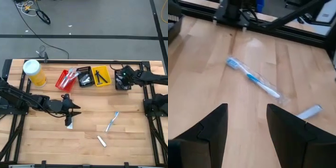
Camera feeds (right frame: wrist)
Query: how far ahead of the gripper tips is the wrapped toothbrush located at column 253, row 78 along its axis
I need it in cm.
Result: About 24.9 centimeters.
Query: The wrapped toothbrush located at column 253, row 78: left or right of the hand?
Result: Right.
